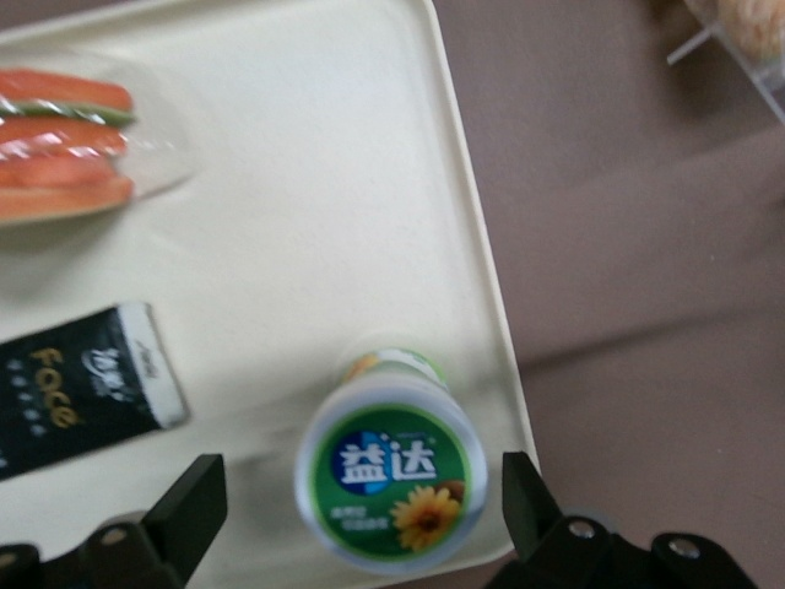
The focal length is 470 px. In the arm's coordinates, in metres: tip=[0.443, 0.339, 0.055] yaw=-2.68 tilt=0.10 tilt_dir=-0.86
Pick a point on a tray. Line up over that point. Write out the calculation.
Tray: pixel (323, 238)
Where the gripper would land: (368, 457)
Gap right in the picture ≈ -0.024 m
Gap up in the picture ≈ 0.078 m
Picture right, in the arm's axes = (cos(yaw), sin(yaw)) = (cos(-2.68), sin(-2.68)) = (-0.895, -0.445)
Picture up, in the arm's axes = (-sin(yaw), cos(yaw)) = (0.445, -0.895)
Move = gap right × picture right + gap up × picture up = -0.024 × (-0.895, -0.445) + 0.078 × (0.445, -0.895) = (0.056, -0.059) m
Goal = tip + move = (0.443, 0.339) + (0.056, -0.059) = (0.499, 0.280) m
Length of the move = √(0.056² + (-0.059)²) = 0.081 m
Already lined up (within 0.02 m)? 0.081 ≥ 0.02, so no
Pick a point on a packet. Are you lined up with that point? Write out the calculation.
Packet: pixel (88, 383)
Where the gripper would land: (368, 457)
Gap right in the picture ≈ -0.114 m
Gap up in the picture ≈ 0.020 m
Picture right, in the arm's axes = (cos(yaw), sin(yaw)) = (cos(-2.68), sin(-2.68)) = (-0.895, -0.445)
Picture up, in the arm's axes = (-sin(yaw), cos(yaw)) = (0.445, -0.895)
Move = gap right × picture right + gap up × picture up = -0.114 × (-0.895, -0.445) + 0.020 × (0.445, -0.895) = (0.111, 0.033) m
Goal = tip + move = (0.443, 0.339) + (0.111, 0.033) = (0.554, 0.372) m
Length of the move = √(0.111² + 0.033²) = 0.116 m
Lined up (within 0.02 m)? 0.116 ≥ 0.02, so no
